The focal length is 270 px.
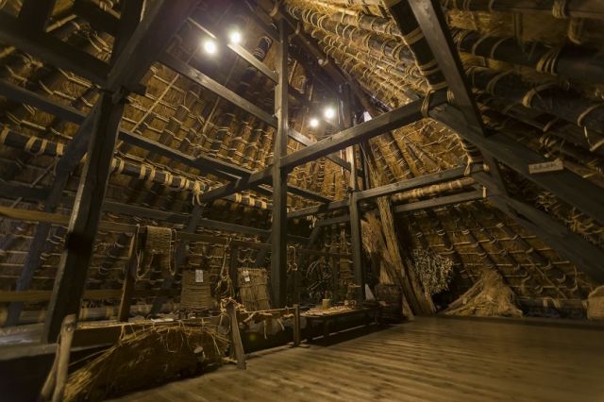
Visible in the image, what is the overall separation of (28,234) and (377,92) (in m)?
7.02

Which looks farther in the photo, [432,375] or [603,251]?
[603,251]

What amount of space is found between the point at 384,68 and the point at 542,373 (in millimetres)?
3782

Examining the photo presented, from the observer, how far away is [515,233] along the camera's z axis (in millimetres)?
6121

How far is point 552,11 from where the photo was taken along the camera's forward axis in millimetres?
1358

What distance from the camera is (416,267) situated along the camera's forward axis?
295 inches

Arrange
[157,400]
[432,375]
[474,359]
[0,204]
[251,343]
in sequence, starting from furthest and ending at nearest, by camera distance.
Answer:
1. [0,204]
2. [251,343]
3. [474,359]
4. [432,375]
5. [157,400]

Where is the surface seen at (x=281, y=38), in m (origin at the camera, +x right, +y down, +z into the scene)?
(-0.39, -3.13, 5.11)

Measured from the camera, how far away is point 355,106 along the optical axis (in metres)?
7.16

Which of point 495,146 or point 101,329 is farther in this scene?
point 495,146

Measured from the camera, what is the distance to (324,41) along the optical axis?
5.14 m

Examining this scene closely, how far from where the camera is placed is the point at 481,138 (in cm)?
250

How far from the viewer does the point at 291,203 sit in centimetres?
796

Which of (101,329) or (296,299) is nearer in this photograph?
(101,329)

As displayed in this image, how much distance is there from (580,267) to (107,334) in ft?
19.4

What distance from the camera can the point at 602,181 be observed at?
284 centimetres

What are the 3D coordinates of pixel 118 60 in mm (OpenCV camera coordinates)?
(-1606, -1227, 2322)

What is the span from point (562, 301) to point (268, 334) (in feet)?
23.1

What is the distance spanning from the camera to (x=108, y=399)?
6.37 feet

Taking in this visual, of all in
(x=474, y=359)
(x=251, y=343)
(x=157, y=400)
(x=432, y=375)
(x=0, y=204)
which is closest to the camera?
(x=157, y=400)

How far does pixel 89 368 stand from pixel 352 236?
461 centimetres

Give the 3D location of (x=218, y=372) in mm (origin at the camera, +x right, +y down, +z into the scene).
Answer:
(-792, 1625, 2518)

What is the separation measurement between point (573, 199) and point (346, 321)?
3711mm
